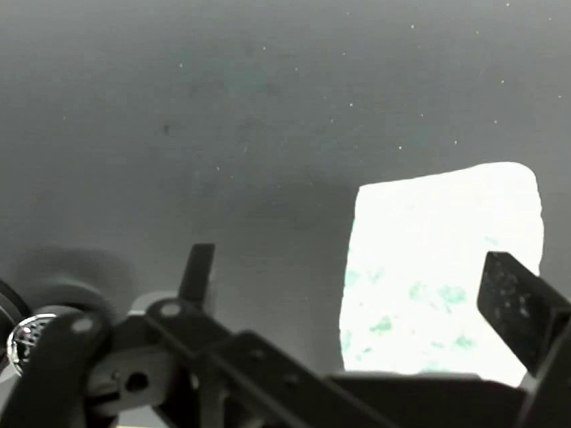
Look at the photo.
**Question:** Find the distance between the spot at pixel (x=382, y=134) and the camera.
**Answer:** 40.6 cm.

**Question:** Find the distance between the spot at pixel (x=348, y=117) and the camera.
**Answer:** 39.8 cm.

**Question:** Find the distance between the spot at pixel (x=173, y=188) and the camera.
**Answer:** 41.1 cm.

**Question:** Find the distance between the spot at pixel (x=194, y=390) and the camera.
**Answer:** 11.0 cm.

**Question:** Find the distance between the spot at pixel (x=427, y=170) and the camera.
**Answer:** 42.1 cm.

